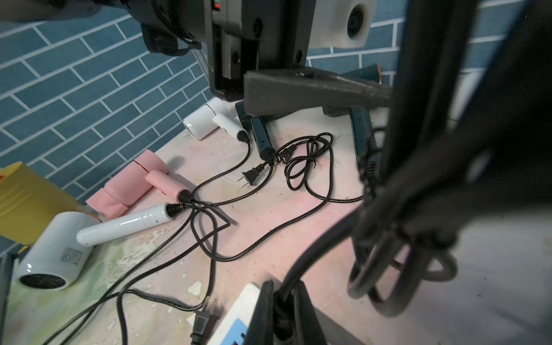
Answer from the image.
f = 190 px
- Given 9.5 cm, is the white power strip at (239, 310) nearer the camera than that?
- No
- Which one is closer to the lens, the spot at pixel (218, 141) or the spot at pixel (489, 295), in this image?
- The spot at pixel (489, 295)
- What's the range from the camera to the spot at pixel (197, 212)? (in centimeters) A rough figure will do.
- About 35 cm
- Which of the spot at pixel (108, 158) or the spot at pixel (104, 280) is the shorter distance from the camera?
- The spot at pixel (104, 280)
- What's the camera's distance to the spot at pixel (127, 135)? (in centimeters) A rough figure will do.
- About 60 cm
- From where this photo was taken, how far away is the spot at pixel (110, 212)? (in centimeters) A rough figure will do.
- About 41 cm
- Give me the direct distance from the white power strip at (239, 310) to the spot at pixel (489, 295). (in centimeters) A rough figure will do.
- About 23 cm
